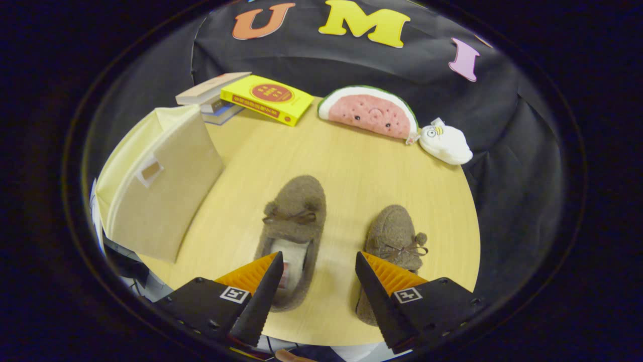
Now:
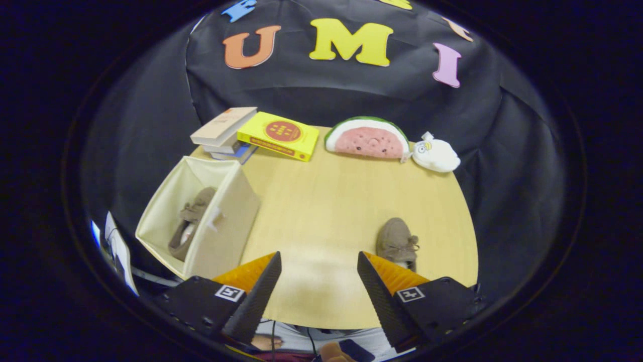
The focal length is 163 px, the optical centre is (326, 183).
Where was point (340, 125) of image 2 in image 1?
[338, 90]
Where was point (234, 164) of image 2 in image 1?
[192, 109]
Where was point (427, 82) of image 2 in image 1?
[442, 70]
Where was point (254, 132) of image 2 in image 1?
[238, 91]
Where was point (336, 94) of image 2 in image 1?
[342, 67]
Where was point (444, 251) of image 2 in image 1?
[448, 256]
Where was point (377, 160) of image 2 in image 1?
[377, 136]
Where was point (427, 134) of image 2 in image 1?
[437, 121]
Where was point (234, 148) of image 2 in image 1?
[214, 106]
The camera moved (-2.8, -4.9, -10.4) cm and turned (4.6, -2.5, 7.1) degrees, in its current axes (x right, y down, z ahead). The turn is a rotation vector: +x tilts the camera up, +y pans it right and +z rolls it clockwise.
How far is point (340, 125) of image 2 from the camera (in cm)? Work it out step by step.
Match in image 1: (338, 90)
Lens distortion: too large to triangulate
Depth by eye ≈ 51.8 cm
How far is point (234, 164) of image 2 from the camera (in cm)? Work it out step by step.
Match in image 1: (192, 109)
Lens distortion: too large to triangulate
Depth by eye ≈ 26.6 cm
